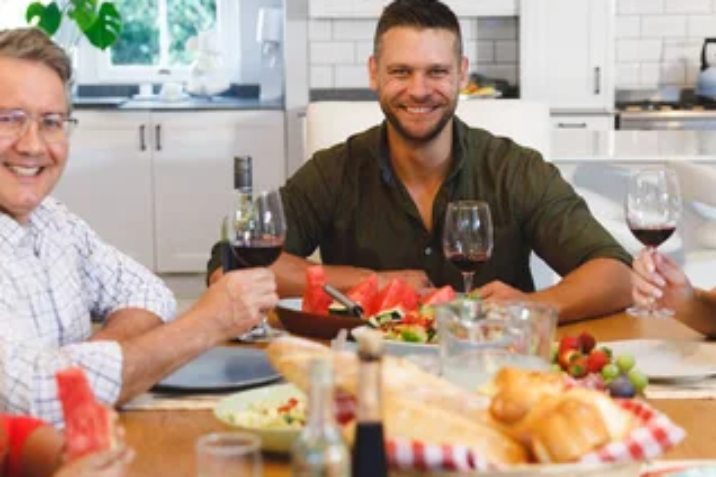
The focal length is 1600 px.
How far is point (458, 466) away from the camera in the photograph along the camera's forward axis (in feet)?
4.80

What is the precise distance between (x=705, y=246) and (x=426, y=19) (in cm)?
103

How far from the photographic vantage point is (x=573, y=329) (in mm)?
2734

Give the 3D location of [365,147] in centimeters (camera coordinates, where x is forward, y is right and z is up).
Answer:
(331, 2, 19)

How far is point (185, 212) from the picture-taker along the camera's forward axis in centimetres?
679

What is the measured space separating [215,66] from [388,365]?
5832mm

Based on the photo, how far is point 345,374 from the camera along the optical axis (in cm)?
161

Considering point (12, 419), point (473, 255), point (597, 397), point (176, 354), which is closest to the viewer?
point (597, 397)

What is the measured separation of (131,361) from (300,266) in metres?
0.90

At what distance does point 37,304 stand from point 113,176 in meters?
4.54

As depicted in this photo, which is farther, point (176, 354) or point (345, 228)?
point (345, 228)

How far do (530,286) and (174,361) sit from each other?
1.18 m

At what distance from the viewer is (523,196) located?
3.20 metres

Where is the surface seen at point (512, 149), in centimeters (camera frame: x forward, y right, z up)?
(327, 32, 18)

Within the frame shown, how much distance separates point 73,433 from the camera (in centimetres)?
157

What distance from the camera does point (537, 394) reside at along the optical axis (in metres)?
1.55

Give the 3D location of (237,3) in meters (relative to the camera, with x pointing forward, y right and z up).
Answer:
(7.57, -0.57, 1.11)

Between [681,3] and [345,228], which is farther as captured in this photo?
[681,3]

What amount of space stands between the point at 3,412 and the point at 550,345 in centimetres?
70

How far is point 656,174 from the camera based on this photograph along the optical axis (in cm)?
240

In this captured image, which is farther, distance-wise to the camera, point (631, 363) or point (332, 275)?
point (332, 275)

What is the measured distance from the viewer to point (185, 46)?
25.3ft

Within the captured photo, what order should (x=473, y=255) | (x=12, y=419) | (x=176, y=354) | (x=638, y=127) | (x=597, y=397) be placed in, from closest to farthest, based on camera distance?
(x=597, y=397)
(x=12, y=419)
(x=176, y=354)
(x=473, y=255)
(x=638, y=127)
